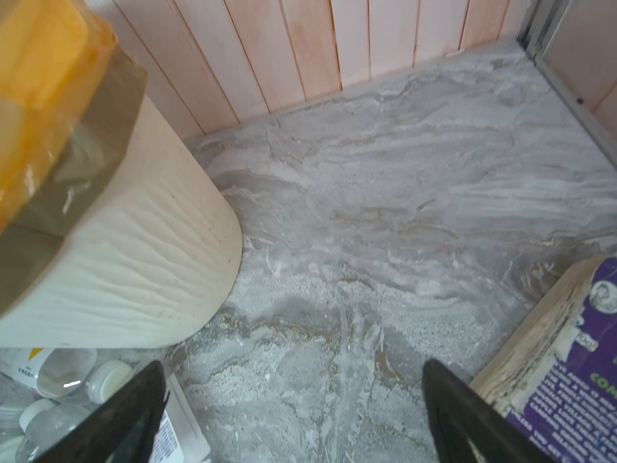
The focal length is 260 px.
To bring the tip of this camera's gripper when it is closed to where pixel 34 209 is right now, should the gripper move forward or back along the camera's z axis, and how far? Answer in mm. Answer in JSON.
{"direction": "forward", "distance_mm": 27}

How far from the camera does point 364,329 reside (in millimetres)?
274

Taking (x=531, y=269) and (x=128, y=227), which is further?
(x=531, y=269)

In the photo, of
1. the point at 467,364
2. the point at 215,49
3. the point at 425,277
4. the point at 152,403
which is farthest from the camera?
the point at 215,49

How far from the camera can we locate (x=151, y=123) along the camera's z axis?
20.1cm

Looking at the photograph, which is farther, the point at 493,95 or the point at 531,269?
the point at 493,95

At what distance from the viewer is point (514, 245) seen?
27.3 centimetres

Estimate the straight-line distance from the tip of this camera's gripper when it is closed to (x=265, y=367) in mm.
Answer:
211

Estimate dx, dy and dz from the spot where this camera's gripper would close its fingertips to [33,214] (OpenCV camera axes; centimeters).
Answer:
(-13.3, -5.7, 2.8)

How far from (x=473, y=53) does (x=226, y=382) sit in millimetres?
537

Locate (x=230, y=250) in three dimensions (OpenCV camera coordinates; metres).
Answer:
(-0.098, 0.022, 0.315)

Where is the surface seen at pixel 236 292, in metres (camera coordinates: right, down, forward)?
(-0.094, 0.073, 0.326)

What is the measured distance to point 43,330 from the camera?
0.172 metres

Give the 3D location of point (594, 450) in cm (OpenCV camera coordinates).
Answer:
(18.8, 13.5, 18.7)

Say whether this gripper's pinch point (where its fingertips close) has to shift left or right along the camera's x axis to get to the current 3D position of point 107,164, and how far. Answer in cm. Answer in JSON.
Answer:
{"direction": "left", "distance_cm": 11.0}

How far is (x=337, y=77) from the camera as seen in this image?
442 mm

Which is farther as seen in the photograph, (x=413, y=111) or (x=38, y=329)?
(x=413, y=111)

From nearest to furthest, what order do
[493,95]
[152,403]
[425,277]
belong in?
[152,403] → [425,277] → [493,95]

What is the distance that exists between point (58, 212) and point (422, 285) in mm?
299

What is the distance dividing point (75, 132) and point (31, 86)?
0.079 ft

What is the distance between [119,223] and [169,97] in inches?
14.38

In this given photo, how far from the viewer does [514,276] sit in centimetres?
26.2

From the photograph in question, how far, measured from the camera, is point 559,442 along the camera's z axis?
7.55 inches

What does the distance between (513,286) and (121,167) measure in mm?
343

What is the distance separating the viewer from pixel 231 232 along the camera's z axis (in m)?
0.320

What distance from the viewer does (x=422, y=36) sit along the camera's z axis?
404 millimetres

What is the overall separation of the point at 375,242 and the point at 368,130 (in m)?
0.168
